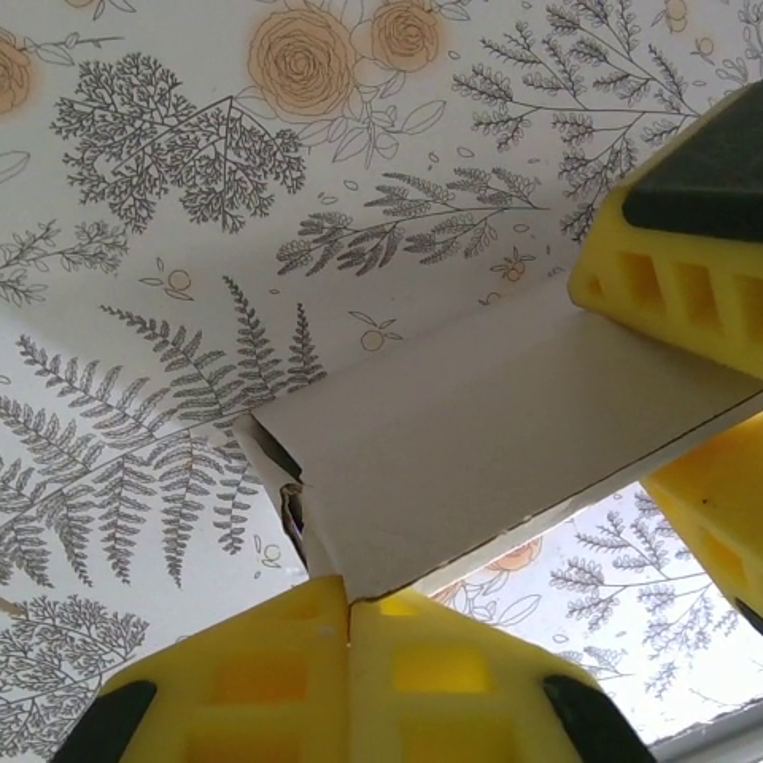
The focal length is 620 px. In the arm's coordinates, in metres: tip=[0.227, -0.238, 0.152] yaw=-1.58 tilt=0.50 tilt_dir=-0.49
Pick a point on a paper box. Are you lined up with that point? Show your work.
Paper box: at (431, 457)
Going straight down, the gripper lands at: (256, 471)
Offset right in the image ≈ 0.014 m
Offset up in the image ≈ 0.022 m
Image right, in the arm's axes = (cos(yaw), sin(yaw)) = (cos(-1.58), sin(-1.58)) = (-0.009, -1.000)
Image up, in the arm's axes = (-sin(yaw), cos(yaw)) = (1.000, -0.009)
Move = offset right × image right + offset up × image up = 0.014 × (-0.009, -1.000) + 0.022 × (1.000, -0.009) = (0.022, -0.014) m
Target = tip + move = (0.227, -0.238) + (0.022, -0.014) = (0.249, -0.252) m
Length of the move = √(0.022² + (-0.014)²) = 0.026 m
Lined up (within 0.02 m)? 0.026 ≥ 0.02, so no
